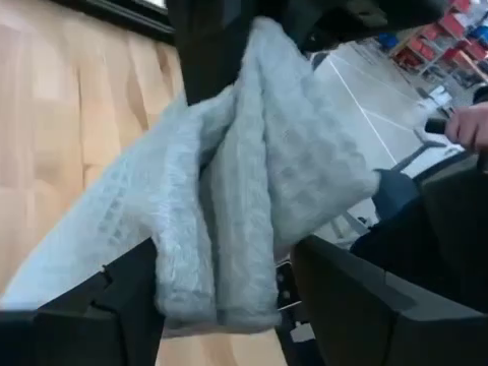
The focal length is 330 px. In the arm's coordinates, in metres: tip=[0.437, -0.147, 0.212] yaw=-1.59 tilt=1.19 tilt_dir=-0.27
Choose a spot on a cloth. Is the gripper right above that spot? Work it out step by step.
Cloth: at (244, 171)
Spot straight below the gripper: (233, 243)
Offset right in the picture ≈ -0.015 m, after correcting for the viewing angle (in raw pixels, the point is right of the landing spot)
Offset up in the picture ≈ 0.005 m
Picture right, in the arm's axes = (cos(yaw), sin(yaw)) = (cos(-1.59), sin(-1.59)) = (-0.019, -1.000)
Picture up, in the arm's axes = (-sin(yaw), cos(yaw)) = (1.000, -0.019)
Move = offset right × picture right + offset up × picture up = -0.015 × (-0.019, -1.000) + 0.005 × (1.000, -0.019) = (0.005, 0.015) m
Goal = tip + move = (0.437, -0.147) + (0.005, 0.015) = (0.442, -0.132) m
Length of the move = √(0.005² + 0.015²) = 0.016 m
Lined up (within 0.02 m)? 0.016 < 0.02, so yes
